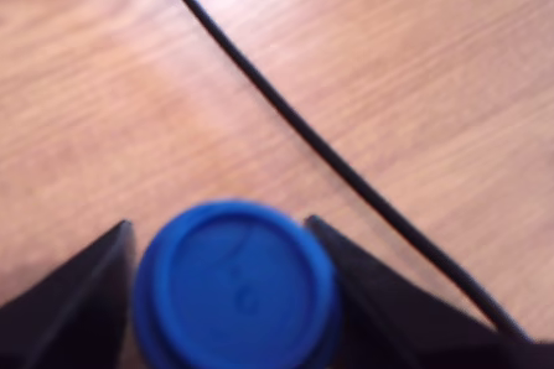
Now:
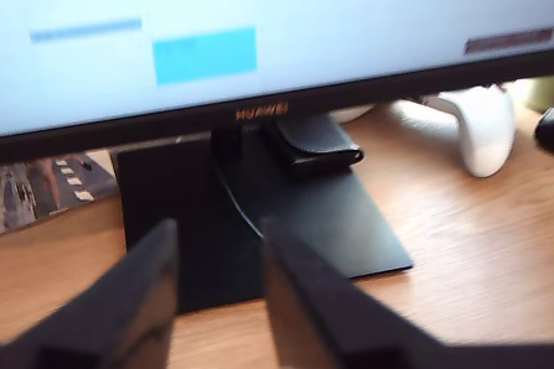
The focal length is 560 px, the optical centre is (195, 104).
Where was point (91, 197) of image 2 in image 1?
out of view
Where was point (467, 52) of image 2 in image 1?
out of view
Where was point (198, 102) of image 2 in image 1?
out of view
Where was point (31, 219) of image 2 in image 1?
out of view
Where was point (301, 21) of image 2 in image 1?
out of view
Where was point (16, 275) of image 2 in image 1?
out of view
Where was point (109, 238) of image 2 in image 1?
out of view
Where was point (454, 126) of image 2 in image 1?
out of view
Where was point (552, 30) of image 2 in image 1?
out of view
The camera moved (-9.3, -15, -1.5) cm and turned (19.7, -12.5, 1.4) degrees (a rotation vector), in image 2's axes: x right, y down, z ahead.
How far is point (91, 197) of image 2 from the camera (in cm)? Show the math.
Same point in image 1: out of view, so can't triangulate
Estimated depth ≈ 43.2 cm
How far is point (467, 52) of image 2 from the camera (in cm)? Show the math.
Same point in image 1: out of view, so can't triangulate
Estimated depth ≈ 30.8 cm
